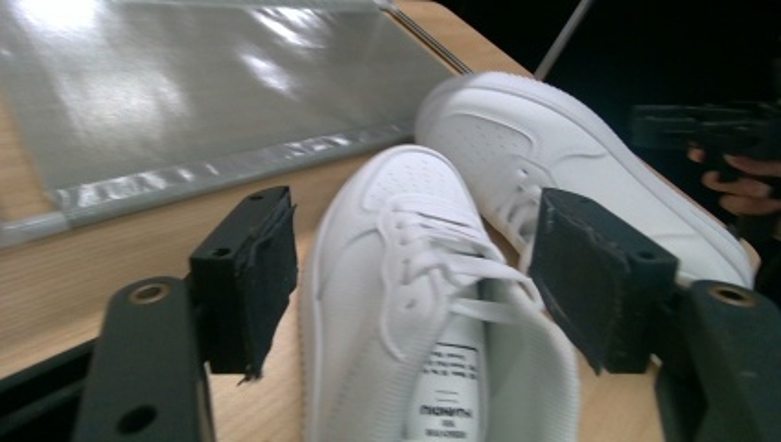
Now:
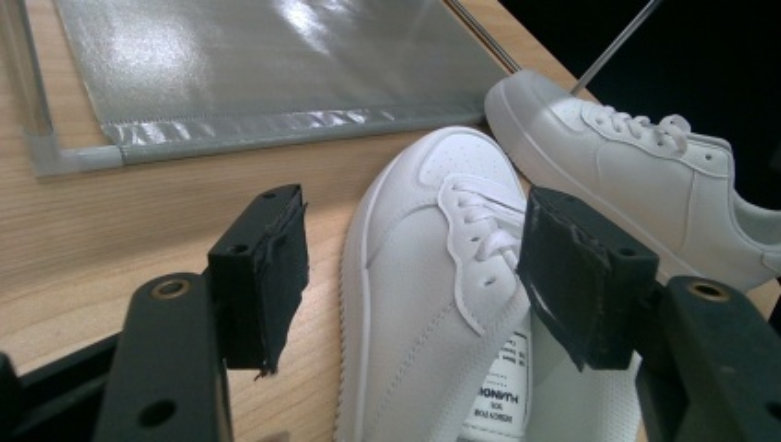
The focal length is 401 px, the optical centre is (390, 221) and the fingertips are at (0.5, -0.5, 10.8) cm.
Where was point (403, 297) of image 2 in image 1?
[346, 325]
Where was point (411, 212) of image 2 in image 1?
[355, 239]
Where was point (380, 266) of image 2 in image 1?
[329, 296]
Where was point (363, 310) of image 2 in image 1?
[316, 343]
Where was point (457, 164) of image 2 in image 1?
[402, 184]
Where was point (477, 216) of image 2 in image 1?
[412, 237]
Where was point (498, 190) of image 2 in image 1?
[442, 206]
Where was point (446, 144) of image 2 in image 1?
[392, 165]
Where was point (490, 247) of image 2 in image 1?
[414, 269]
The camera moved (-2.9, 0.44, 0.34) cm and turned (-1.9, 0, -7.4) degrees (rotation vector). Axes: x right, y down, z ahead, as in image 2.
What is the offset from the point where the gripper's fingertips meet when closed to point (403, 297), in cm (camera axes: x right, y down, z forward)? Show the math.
In image 1: (346, 325)
Lens distortion: small
With the camera's turn undone = (346, 325) rotated by (1.9, 0, 7.4) degrees = (334, 305)
Shift in x = 334 - 403 = -69 px
Pixels from centre = 334 - 390 = -56 px
Depth = (focal length * move right - pixels from centre * move ahead) / shift = (401 * (-2.9) - (-56) * 0.34) / (-69) = (-1162.9 - (-19.04)) / (-69) = -1143.86 / (-69) = 16.6 cm
Right of the camera = (x - centre x) * depth / focal length = (403 - 390) * 16.6 / 401 = 0.5 cm
Down from the camera = (y - centre y) * depth / focal length = (297 - 221) * 16.6 / 401 = 3.1 cm
Offset = (right, down, depth) - fingertips = (0.5, 3.1, 16.6) - (0.5, -0.5, 10.8) = (0.0, 3.6, 5.8) cm
If I closed now, would that point be between the fingertips? no
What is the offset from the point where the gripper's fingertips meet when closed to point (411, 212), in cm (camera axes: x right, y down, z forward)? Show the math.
In image 1: (355, 239)
Lens distortion: small
With the camera's turn undone = (355, 239) rotated by (1.9, 0, 7.4) degrees = (354, 221)
Shift in x = 354 - 411 = -57 px
Pixels from centre = 354 - 390 = -36 px
Depth = (focal length * move right - pixels from centre * move ahead) / shift = (401 * (-2.9) - (-36) * 0.34) / (-57) = (-1162.9 - (-12.24)) / (-57) = -1150.66 / (-57) = 20.2 cm
Right of the camera = (x - centre x) * depth / focal length = (411 - 390) * 20.2 / 401 = 1.1 cm
Down from the camera = (y - centre y) * depth / focal length = (212 - 221) * 20.2 / 401 = -0.5 cm
Offset = (right, down, depth) - fingertips = (1.1, -0.5, 20.2) - (0.5, -0.5, 10.8) = (0.6, 0.0, 9.4) cm
If I closed now, would that point be between the fingertips? no
